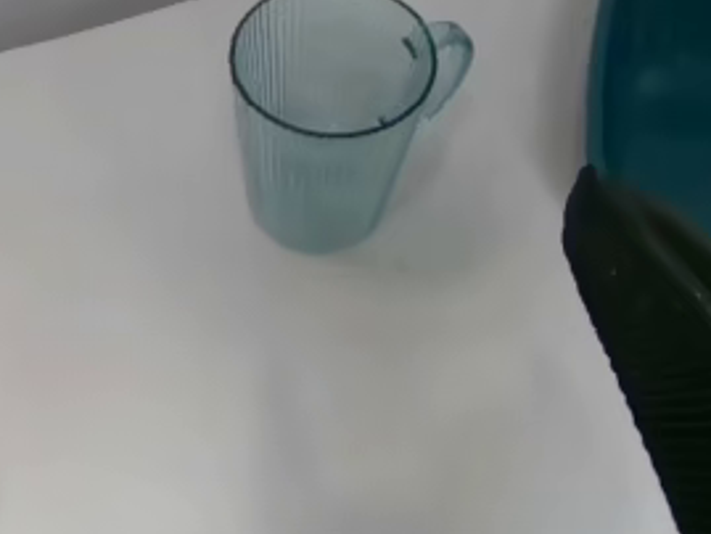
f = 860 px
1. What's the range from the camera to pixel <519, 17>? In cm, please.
51.7 cm
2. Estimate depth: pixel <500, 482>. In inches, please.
15.3 in
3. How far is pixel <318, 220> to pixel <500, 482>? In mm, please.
138 mm
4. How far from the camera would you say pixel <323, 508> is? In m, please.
0.375 m
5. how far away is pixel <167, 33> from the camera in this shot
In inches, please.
19.4 in
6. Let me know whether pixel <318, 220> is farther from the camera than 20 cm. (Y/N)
Y
